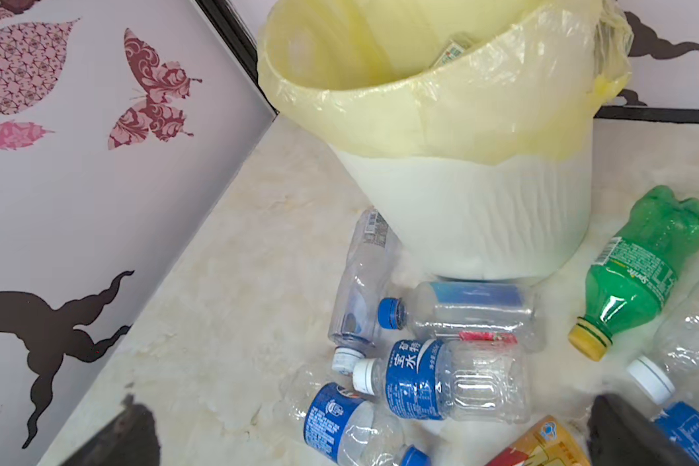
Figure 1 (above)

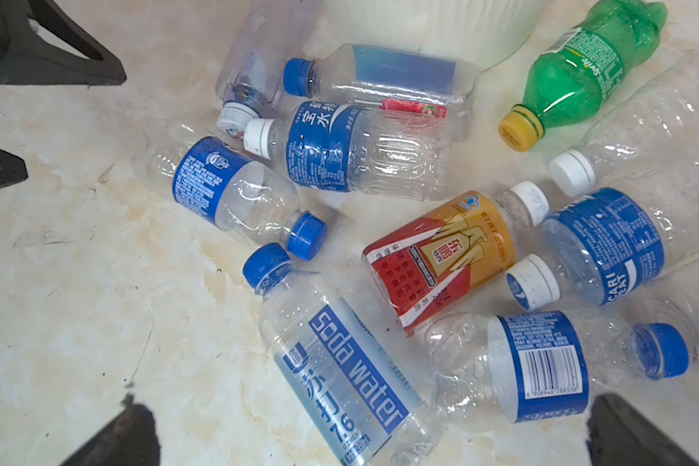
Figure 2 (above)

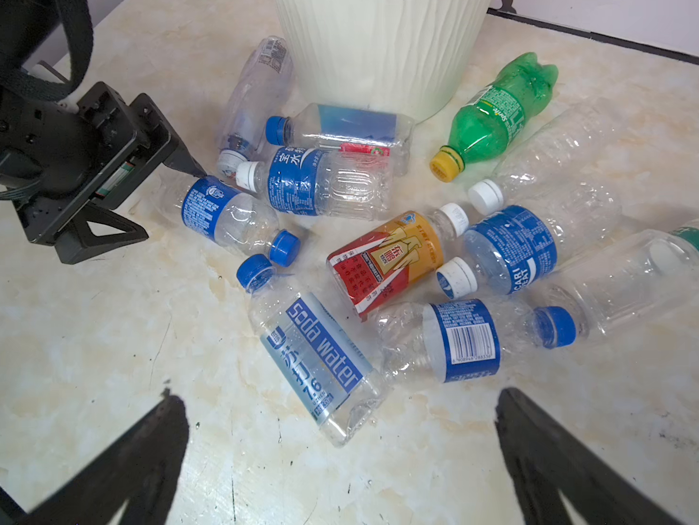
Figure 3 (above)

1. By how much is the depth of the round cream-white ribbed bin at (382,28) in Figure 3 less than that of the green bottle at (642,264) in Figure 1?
10.9 centimeters
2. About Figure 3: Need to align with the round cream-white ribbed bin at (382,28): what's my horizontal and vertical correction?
Right: 3.8 centimeters; up: 10.4 centimeters
